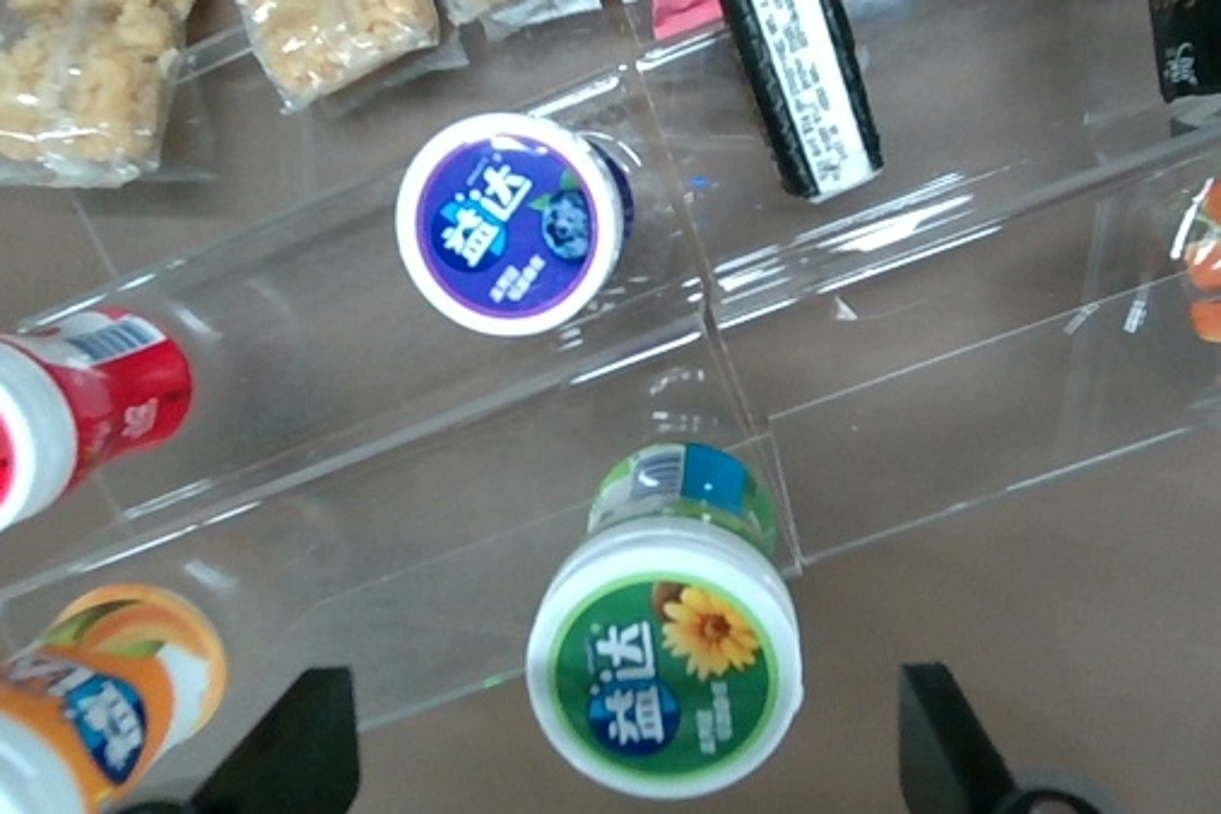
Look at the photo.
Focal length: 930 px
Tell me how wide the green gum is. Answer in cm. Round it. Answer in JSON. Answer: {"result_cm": 5}
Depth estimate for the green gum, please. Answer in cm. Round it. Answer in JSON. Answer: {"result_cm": 18}
